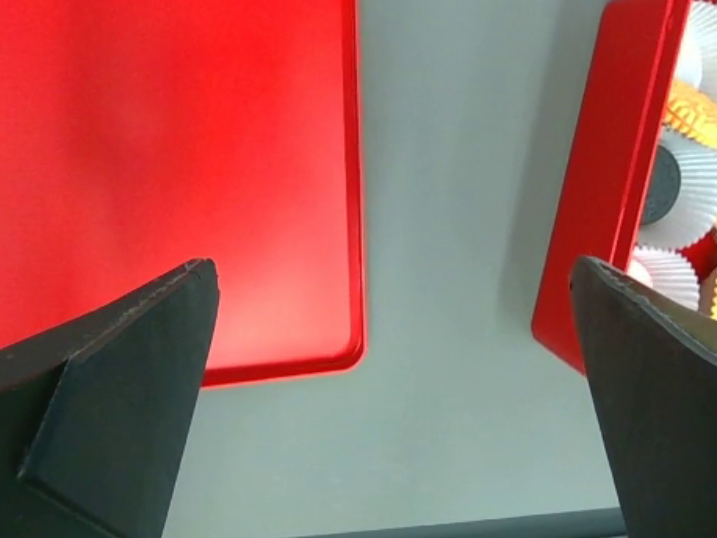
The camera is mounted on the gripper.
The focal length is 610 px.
From the wrist camera's view, if the gripper slides right, is it moving away from or toward the red lid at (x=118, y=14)?
=> away from
If the red lid were shoved to the right across the picture, would it head toward the edge or the middle?
=> the middle
